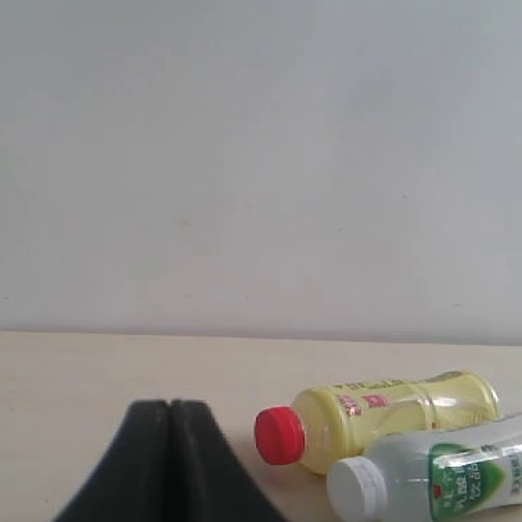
fingertips to the white bottle near [417, 481] (m) ... 0.368
delta to the green label near [464, 474] (gripper frame) (m; use signs: + is left and up and forward) ... [-0.191, -0.209, +0.271]
gripper tip distance to the yellow bottle near [328, 425] (m) ... 0.394
forward TCP travel left to the red cap near [279, 435] (m) ... 0.317
sideways offset of the red cap near [279, 435] from fingertips (m; use signs: + is left) ... -0.078
